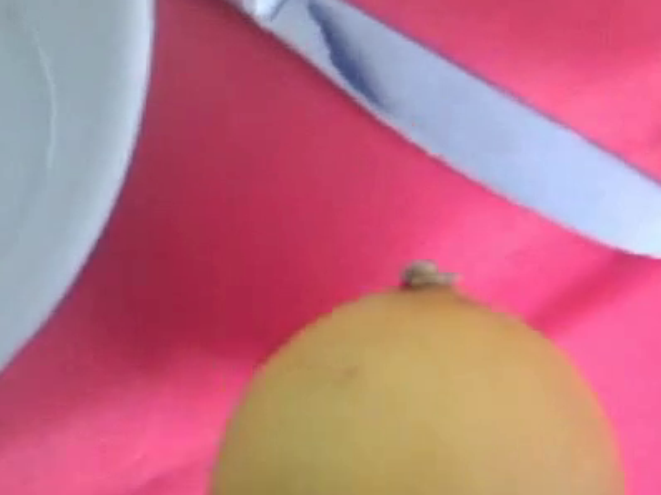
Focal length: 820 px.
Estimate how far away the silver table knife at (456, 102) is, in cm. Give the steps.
Actual size ≈ 1.7 cm
Opposite edges: (428, 152), (473, 75)
Size in pixels = sqrt((473 - 428)^2 + (152 - 75)^2) = 89 px
Distance = focal length * actual size / size in pixels = 820 * 1.7 / 89 = 15.7 cm
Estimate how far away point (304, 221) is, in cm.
15.7
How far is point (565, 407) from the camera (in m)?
0.092
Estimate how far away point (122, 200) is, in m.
0.154
